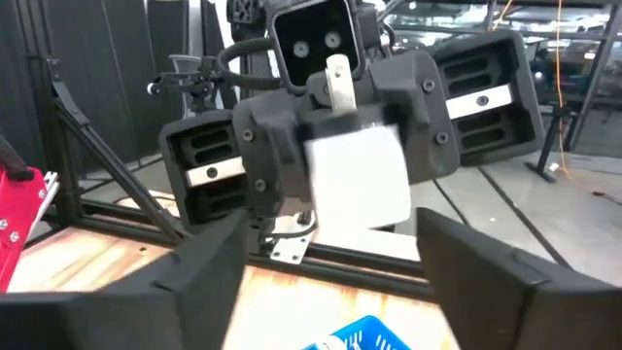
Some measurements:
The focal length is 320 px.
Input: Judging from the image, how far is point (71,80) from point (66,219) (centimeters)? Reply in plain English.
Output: distance from point (71,80) to point (66,219) is roughly 252.2 cm
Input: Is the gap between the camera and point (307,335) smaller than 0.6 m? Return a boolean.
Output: True
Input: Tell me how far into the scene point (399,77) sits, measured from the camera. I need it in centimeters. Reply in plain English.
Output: From the viewpoint of this photo, point (399,77) is 13.0 cm away.
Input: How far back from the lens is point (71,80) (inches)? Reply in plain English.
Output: From the lens, point (71,80) is about 97.6 in away.
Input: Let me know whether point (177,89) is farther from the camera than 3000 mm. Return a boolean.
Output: False
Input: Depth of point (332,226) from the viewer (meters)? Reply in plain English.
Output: Point (332,226) appears at a camera distance of 0.095 m.
